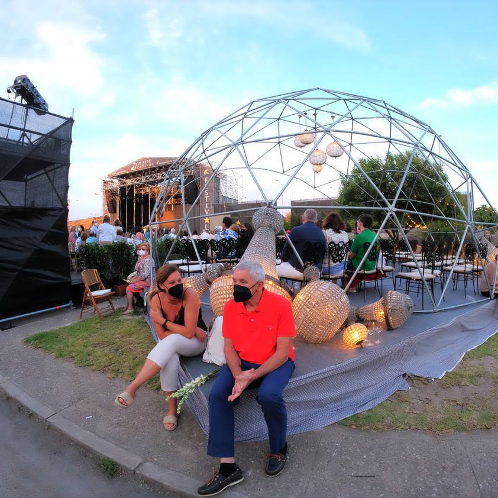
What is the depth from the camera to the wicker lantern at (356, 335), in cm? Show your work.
Opposite edges: (342, 334), (368, 334)
Actual size parallel to the image plane: about 29.5 cm
Size in pixels = 368 - 342 = 26 px
Focal length: about 360 px
Distance from the camera = focal length * actual size / size in pixels = 360 * 29.5 / 26 = 408.5 cm
